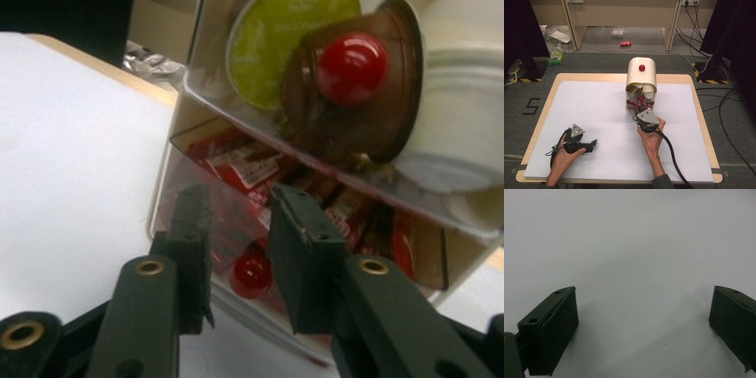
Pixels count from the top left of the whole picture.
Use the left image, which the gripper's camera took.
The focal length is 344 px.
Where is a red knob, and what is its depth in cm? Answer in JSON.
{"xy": [350, 66], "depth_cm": 8.6}
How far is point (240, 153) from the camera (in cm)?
16.4
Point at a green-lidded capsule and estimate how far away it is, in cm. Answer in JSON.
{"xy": [285, 40], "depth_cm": 12.3}
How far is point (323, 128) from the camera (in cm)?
11.1
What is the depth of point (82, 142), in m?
0.28
